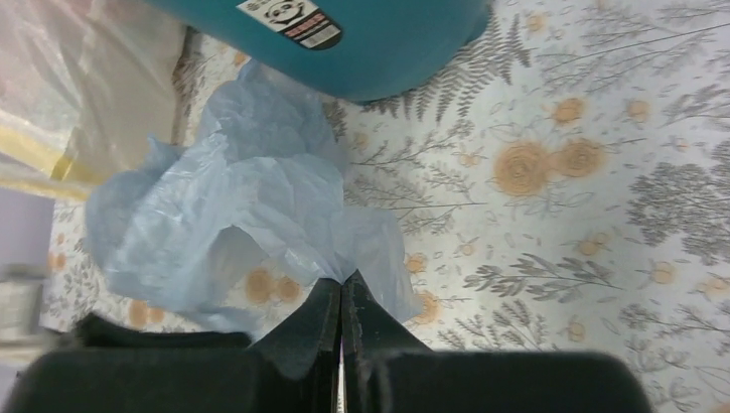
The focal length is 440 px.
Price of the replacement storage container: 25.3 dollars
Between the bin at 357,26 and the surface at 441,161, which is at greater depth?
the surface at 441,161
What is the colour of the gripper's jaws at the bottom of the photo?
Black
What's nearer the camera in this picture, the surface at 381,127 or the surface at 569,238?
the surface at 569,238
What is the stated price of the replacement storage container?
The stated price of the replacement storage container is 25.3 dollars.
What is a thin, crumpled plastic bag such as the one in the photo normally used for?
Holding or carrying items
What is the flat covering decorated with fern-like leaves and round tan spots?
It is a patterned surface covering, resembling a tablecloth.
